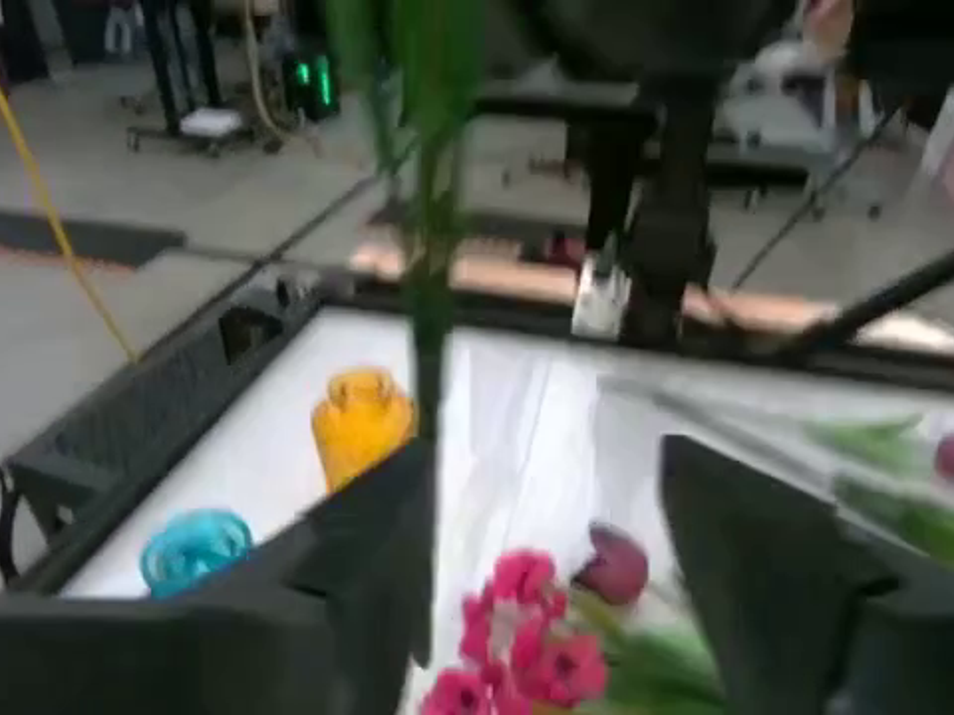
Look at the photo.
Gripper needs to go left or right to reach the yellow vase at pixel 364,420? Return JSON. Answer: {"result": "left"}
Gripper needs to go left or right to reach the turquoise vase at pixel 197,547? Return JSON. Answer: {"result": "left"}
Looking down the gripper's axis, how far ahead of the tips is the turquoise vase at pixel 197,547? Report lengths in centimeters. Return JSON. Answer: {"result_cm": 14.9}
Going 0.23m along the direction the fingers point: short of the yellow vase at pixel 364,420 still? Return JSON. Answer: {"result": true}
